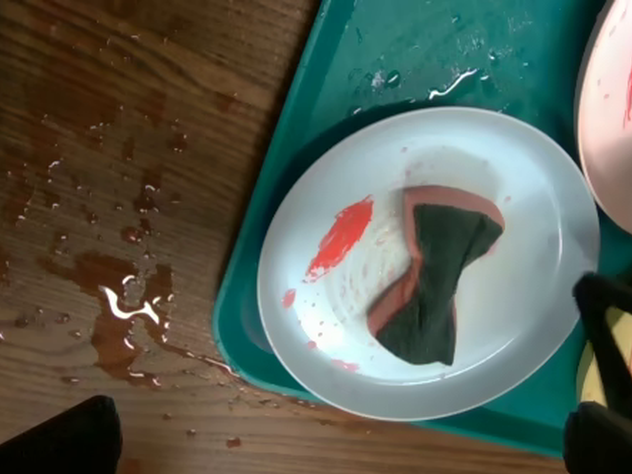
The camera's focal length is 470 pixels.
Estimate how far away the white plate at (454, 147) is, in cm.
24.9
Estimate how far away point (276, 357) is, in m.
0.274
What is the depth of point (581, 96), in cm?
21.9
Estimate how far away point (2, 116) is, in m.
0.208
